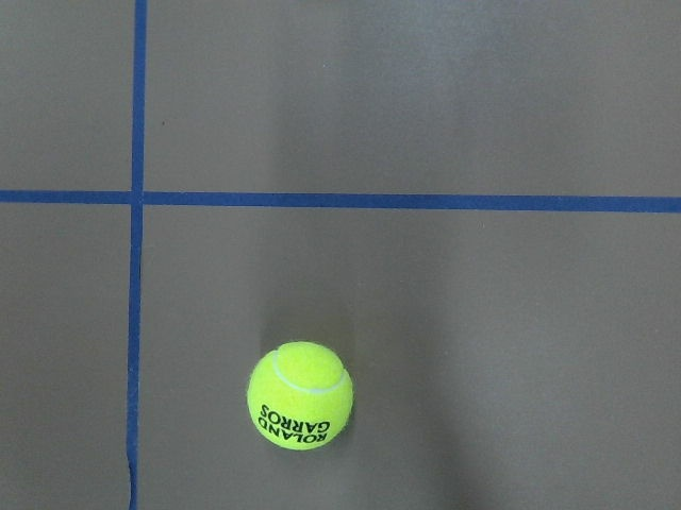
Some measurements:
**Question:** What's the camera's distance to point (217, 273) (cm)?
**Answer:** 37.3 cm

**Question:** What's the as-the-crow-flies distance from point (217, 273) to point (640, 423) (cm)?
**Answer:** 31.3 cm

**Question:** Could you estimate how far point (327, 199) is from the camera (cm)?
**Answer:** 35.6 cm

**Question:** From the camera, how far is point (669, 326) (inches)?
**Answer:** 12.7 in

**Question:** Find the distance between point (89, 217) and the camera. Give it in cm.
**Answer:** 38.9 cm

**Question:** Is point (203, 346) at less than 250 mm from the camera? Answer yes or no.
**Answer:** no

